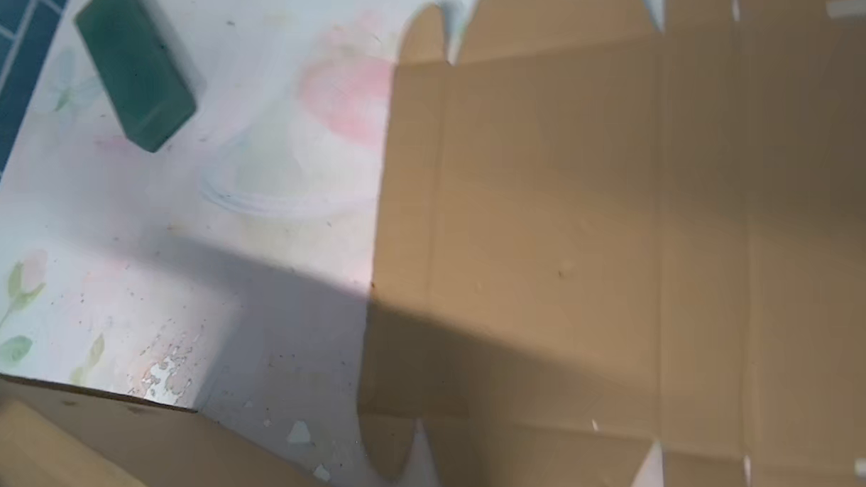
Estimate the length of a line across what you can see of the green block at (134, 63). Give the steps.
Physical size ≈ 7.9 cm
Edge pixels: (101, 82), (166, 47)
Size in the image = √((166 − 101)² + (82 − 47)²) = 74 px
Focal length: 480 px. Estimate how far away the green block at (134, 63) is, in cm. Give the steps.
Distance = focal length × physical size / size in the image = 480 × 7.9 / 74 = 51.2 cm
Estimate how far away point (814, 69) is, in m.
0.317
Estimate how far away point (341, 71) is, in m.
0.440
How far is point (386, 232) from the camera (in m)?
0.391
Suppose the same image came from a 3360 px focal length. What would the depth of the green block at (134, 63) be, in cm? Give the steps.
Distance = focal length × physical size / size in the image = 3360 × 7.9 / 74 = 358.7 cm
